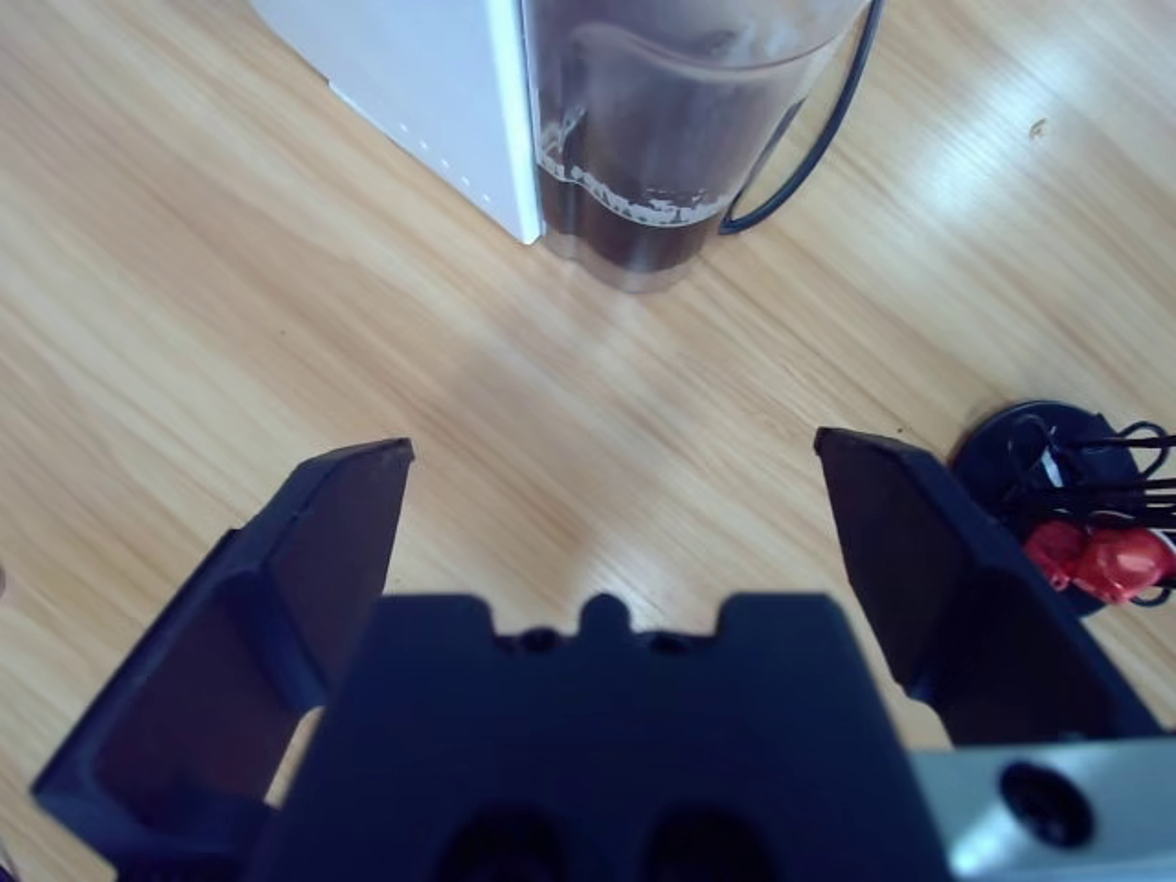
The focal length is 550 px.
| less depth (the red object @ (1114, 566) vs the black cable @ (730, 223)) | red object |
